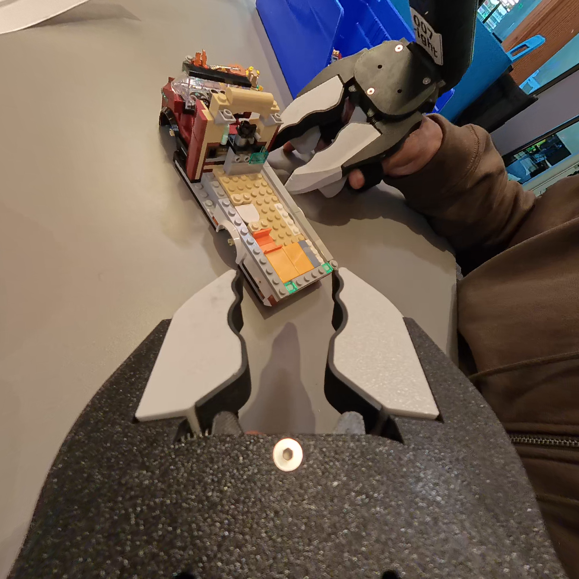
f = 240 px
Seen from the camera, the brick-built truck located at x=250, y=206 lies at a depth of 0.176 meters.
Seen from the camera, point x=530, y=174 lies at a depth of 3.237 meters.
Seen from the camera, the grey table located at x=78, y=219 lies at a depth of 0.144 meters.
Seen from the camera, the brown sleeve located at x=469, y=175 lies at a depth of 0.273 meters.
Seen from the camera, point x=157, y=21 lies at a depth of 0.258 meters.
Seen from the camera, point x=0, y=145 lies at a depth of 0.140 meters.
